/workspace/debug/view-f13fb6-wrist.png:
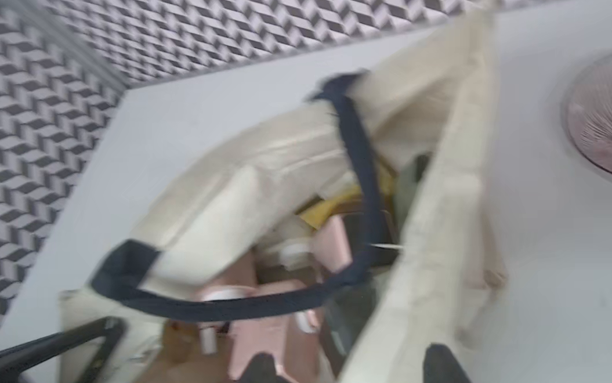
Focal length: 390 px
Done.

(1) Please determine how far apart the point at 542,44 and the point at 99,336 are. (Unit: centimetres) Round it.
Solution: 49
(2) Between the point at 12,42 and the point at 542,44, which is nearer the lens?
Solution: point at 542,44
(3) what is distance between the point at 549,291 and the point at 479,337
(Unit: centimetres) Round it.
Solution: 6
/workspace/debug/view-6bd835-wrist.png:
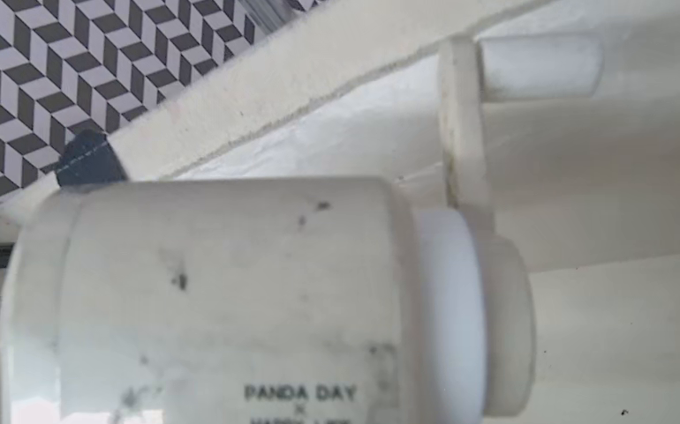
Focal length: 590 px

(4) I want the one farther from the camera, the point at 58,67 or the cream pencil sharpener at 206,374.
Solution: point at 58,67
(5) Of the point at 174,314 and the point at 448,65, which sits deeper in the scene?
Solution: point at 448,65
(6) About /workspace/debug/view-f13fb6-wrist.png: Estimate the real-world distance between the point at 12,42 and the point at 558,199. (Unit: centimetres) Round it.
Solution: 85
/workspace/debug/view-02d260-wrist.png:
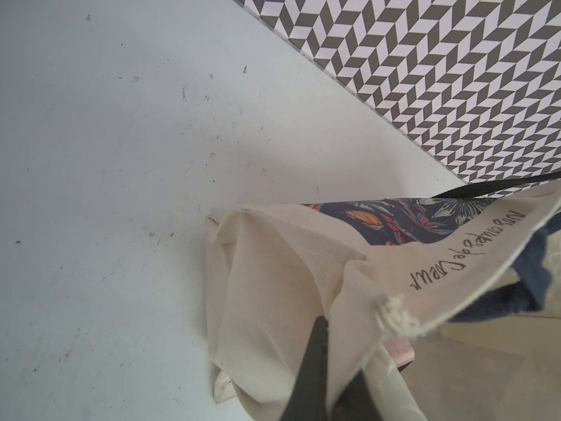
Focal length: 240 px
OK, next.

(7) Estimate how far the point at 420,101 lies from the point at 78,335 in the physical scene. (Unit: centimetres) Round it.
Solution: 55
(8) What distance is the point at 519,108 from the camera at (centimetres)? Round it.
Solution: 39
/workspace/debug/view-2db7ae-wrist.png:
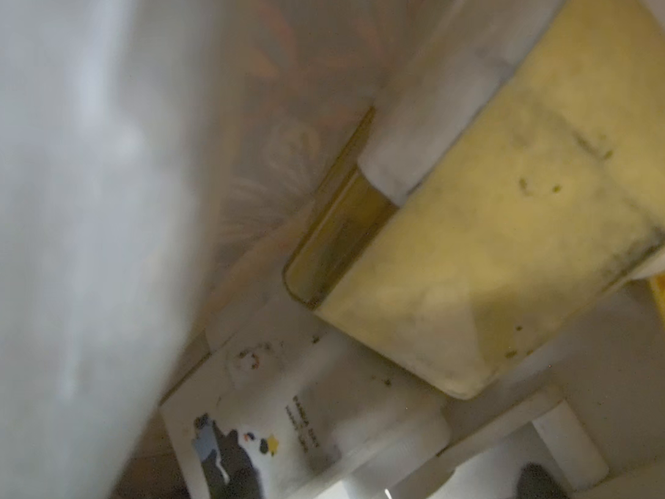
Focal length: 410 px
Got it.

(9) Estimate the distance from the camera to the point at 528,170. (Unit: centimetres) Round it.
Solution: 8
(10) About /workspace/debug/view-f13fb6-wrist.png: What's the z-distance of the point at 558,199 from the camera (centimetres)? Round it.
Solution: 34
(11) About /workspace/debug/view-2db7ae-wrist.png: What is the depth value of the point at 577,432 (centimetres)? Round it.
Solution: 11
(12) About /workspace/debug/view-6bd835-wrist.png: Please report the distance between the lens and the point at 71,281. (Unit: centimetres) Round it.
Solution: 7
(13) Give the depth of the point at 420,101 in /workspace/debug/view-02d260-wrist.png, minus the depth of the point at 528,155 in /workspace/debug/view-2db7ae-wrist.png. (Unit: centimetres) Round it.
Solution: 34
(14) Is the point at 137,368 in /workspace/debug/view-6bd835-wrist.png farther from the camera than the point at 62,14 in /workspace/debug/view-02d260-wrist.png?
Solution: nope
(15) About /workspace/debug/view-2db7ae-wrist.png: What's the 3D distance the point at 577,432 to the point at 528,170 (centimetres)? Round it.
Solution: 8
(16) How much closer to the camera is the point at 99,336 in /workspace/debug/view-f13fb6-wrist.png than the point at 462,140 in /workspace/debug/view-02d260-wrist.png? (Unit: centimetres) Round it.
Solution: 18
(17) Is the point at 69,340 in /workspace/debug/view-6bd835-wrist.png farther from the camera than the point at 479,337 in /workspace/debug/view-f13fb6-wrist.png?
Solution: nope
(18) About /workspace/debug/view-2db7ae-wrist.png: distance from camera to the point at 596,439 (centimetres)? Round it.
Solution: 11
